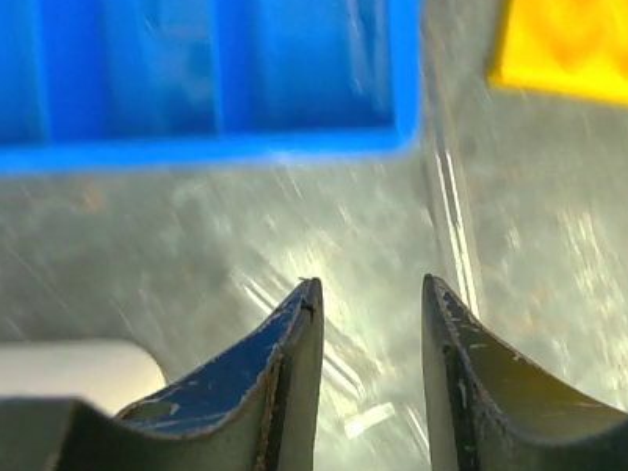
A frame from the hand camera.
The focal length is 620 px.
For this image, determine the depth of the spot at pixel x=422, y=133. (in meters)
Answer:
0.331 m
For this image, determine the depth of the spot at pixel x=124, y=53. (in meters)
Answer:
0.345 m
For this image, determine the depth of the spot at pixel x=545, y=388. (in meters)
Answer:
0.080 m
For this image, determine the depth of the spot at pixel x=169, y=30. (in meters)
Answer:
0.341 m
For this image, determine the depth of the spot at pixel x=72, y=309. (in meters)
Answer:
0.374 m
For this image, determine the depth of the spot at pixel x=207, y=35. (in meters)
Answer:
0.338 m
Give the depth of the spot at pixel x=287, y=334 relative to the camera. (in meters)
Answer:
0.108 m
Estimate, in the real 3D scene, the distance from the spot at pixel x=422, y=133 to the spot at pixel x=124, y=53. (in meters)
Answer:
0.169 m
